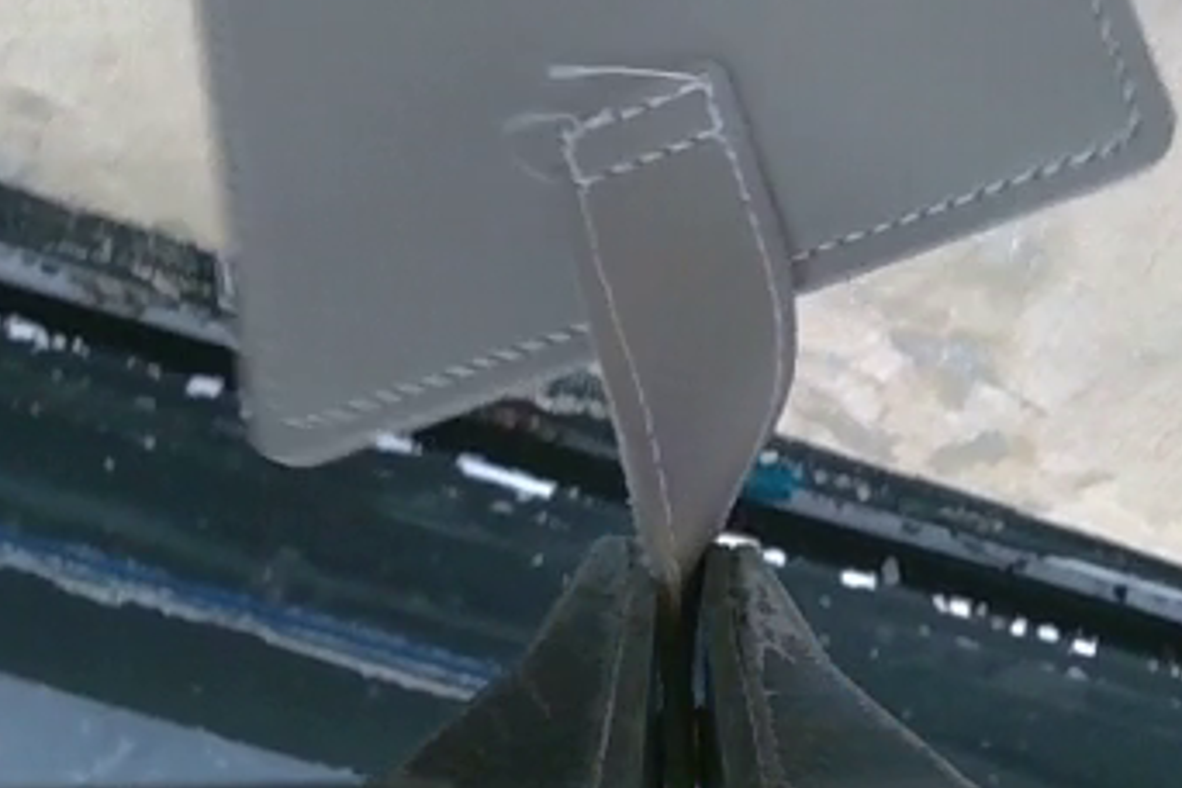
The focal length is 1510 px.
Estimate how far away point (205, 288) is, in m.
0.262
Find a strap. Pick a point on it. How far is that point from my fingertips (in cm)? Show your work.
Where the fingertips would meet: at (689, 591), depth ≈ 14.8 cm
Strap: at (682, 288), depth ≈ 15.5 cm
Ahead = object depth - fingertip depth = 15.5 - 14.8 = 0.7 cm
Right of the fingertips ≈ -0.1 cm
Down from the fingertips ≈ -3.0 cm
Distance = √(ahead² + right² + down²) = √(0.7² + (-0.1)² + (-3.0)²) = 3.1 cm
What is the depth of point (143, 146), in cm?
24.2
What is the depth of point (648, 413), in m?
0.146
